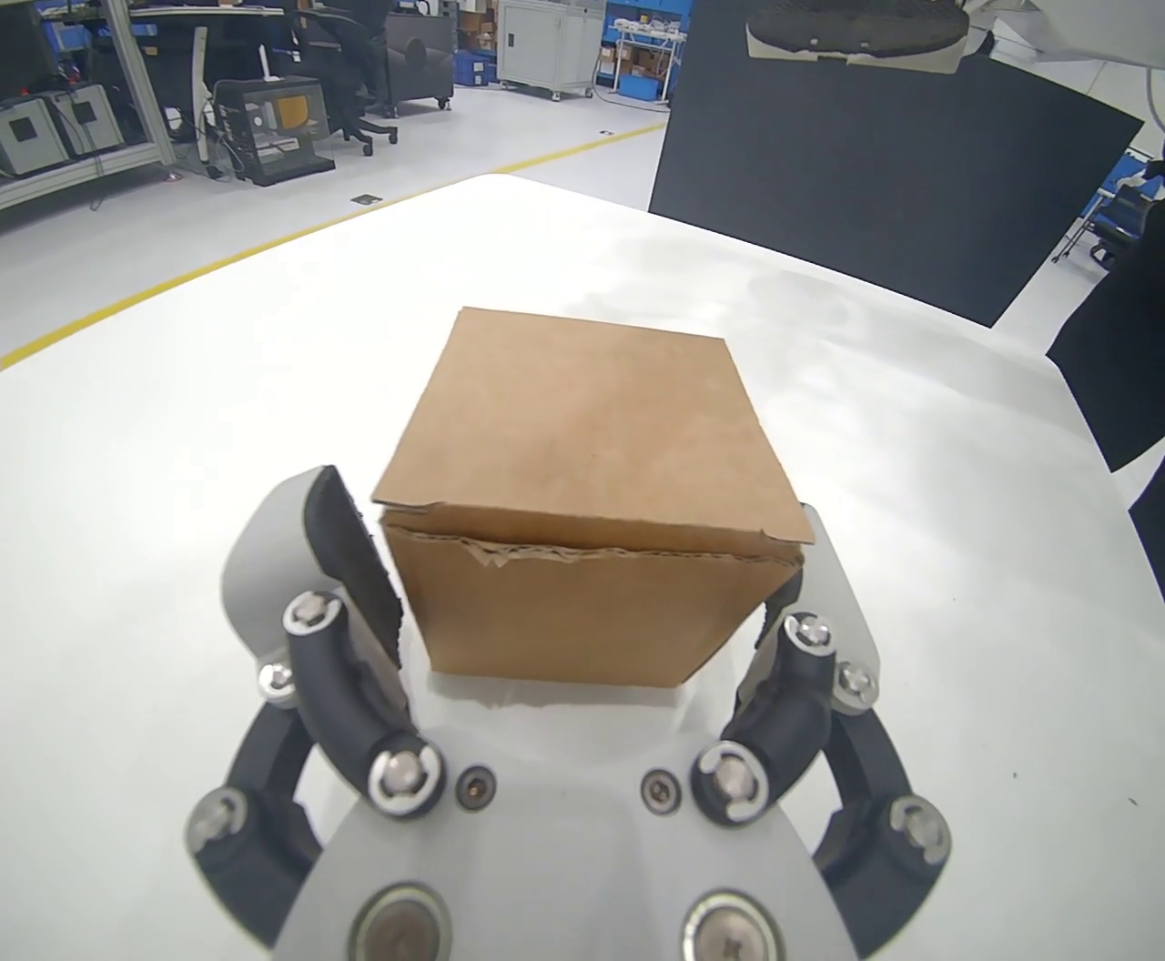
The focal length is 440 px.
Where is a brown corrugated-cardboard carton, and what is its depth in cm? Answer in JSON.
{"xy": [584, 491], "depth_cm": 8.9}
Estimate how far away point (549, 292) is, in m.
0.316
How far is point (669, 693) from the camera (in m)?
0.150
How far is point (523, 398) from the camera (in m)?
0.110
